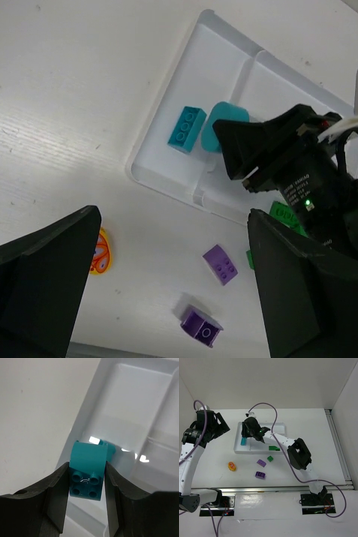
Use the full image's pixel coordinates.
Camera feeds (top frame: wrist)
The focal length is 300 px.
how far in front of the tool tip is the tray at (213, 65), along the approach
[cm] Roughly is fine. 35 centimetres.
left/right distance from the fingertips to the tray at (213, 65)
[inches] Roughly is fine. 2 inches to the right.
